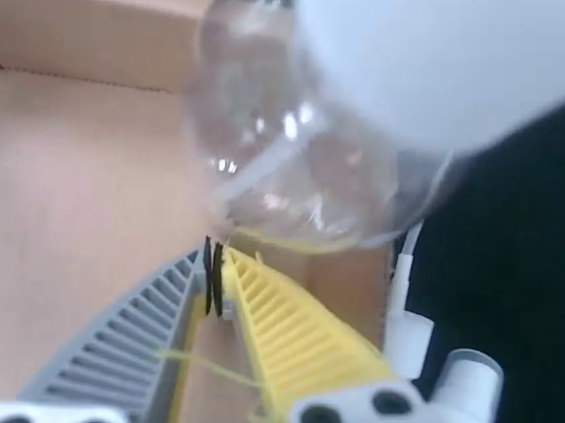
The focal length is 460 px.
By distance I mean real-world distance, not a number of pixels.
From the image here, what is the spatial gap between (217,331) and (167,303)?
6.2 cm

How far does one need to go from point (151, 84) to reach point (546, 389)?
186 millimetres

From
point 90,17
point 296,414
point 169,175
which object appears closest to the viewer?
point 296,414

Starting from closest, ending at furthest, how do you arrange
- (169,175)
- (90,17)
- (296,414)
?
(296,414) → (90,17) → (169,175)

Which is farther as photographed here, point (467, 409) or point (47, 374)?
point (467, 409)

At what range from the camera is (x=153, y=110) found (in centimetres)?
17.6

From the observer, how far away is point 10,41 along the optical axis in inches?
5.63

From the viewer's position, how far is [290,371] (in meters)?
0.091

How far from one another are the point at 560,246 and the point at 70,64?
0.196m

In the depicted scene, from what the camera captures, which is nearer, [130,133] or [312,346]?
[312,346]

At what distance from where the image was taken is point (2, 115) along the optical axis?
0.550ft

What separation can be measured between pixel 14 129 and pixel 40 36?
0.148 feet

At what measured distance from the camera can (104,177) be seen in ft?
0.558

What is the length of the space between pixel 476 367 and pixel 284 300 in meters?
0.076

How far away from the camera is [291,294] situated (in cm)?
11.3

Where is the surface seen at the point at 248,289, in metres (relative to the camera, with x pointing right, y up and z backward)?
(-0.009, -0.020, -0.117)

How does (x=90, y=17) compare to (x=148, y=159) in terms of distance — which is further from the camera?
(x=148, y=159)

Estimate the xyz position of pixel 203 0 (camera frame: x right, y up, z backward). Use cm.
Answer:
(-2.1, 5.6, -12.1)

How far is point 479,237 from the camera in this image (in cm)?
18.3

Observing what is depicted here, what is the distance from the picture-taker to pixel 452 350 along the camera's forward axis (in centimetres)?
17.4

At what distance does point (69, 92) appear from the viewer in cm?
17.2

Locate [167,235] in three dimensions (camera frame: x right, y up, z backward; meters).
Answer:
(-0.043, -0.009, -0.170)
